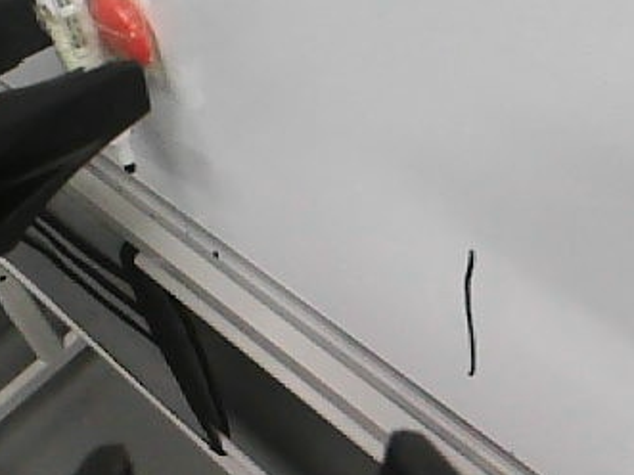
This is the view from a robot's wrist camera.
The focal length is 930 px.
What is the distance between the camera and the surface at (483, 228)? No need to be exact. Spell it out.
Twenty-five centimetres
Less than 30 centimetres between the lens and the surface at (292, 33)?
Yes
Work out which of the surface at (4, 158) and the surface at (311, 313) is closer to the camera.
The surface at (4, 158)
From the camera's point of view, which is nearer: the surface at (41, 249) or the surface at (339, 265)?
The surface at (339, 265)
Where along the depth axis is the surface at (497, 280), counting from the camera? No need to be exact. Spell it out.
Twenty-six centimetres
